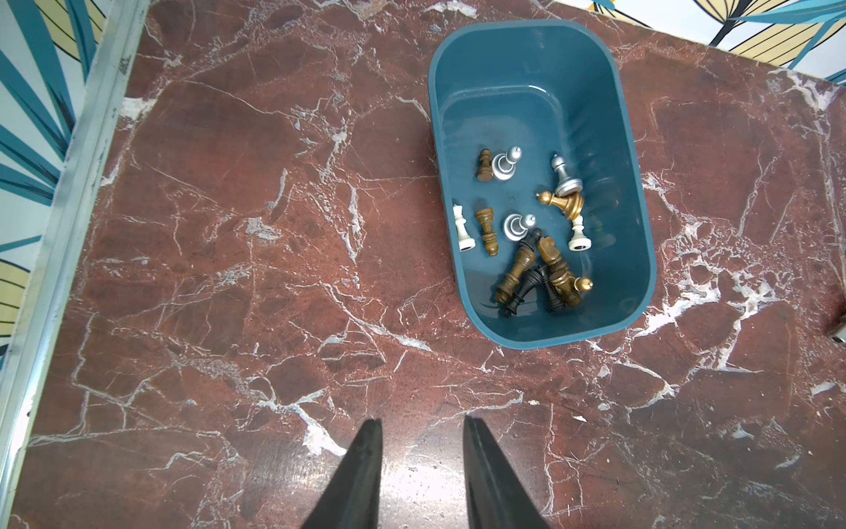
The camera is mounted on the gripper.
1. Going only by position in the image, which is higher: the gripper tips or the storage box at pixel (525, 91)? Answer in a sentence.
The storage box at pixel (525, 91) is higher in the image.
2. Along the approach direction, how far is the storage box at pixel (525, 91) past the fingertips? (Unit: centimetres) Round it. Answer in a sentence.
The fingertips would draw even with the storage box at pixel (525, 91) after a forward move of 28cm.
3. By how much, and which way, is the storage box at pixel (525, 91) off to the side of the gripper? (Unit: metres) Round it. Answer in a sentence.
The sideways correction needed to align the end effector with the storage box at pixel (525, 91) is 0.11m to the right.
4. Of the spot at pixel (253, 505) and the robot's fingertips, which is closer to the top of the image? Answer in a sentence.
The robot's fingertips are closer to the top edge than the spot at pixel (253, 505).
